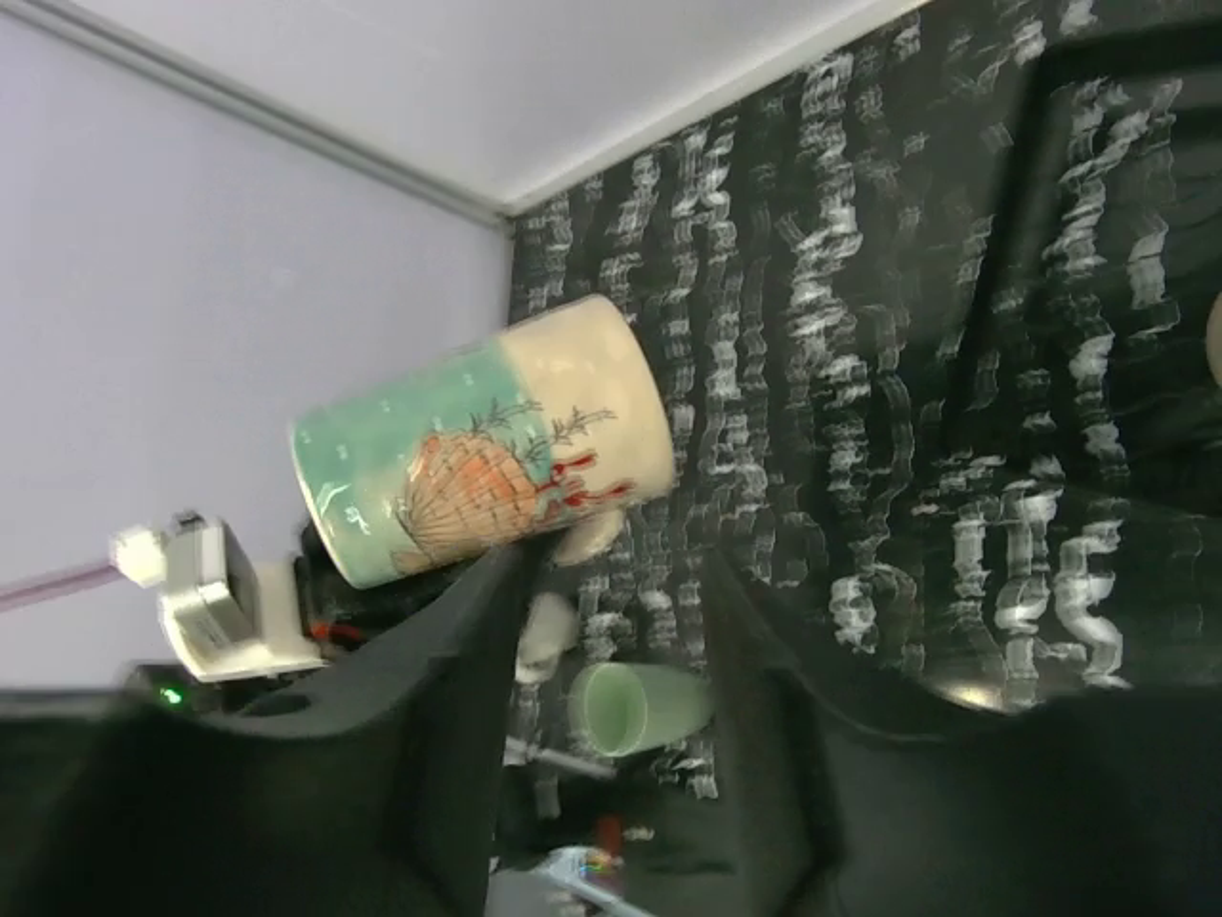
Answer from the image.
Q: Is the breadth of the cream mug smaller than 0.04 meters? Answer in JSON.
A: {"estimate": false}
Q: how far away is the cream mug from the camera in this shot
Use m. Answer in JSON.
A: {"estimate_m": 0.284}
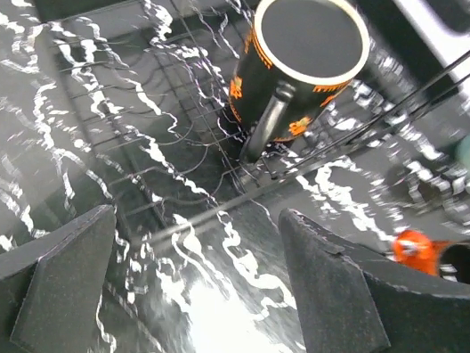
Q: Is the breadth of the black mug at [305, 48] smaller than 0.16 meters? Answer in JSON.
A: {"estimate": true}
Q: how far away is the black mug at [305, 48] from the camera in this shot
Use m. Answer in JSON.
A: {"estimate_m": 0.290}
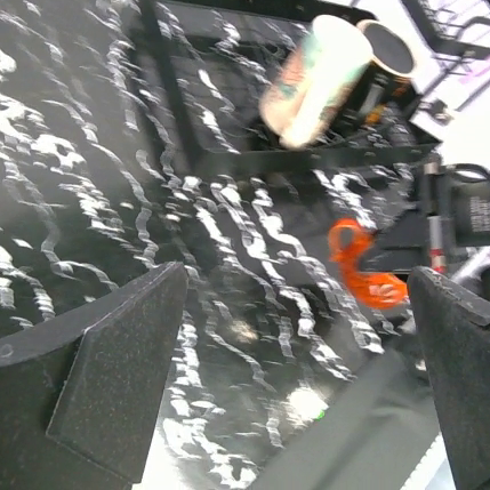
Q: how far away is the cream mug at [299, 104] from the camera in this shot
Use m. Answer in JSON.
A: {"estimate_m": 0.537}
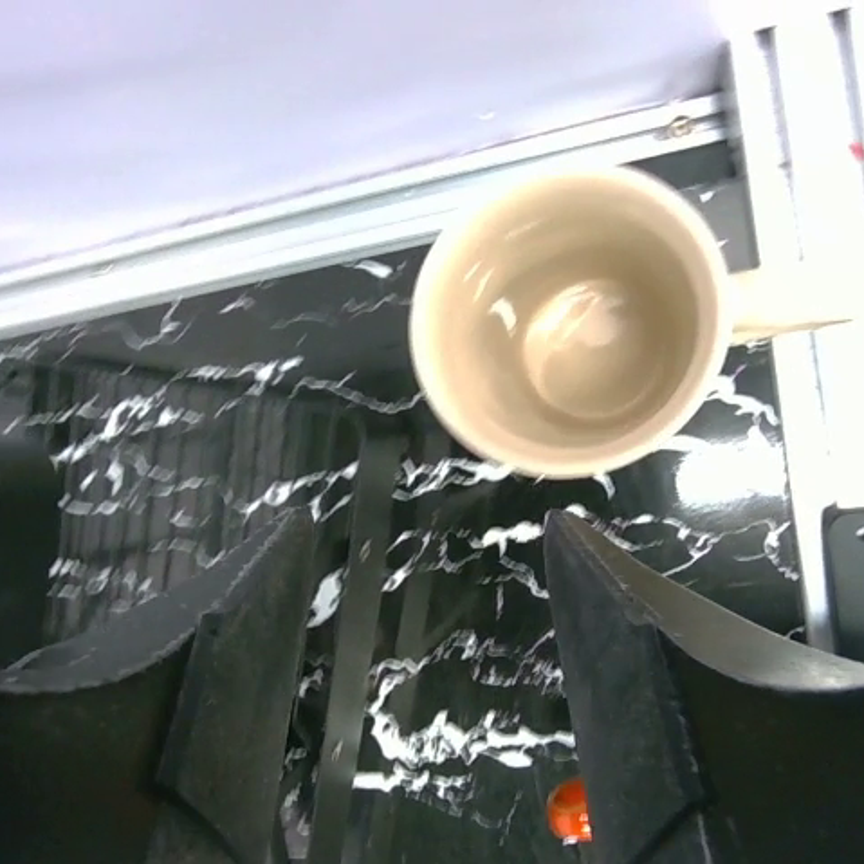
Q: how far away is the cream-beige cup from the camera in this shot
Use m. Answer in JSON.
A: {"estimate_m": 0.334}
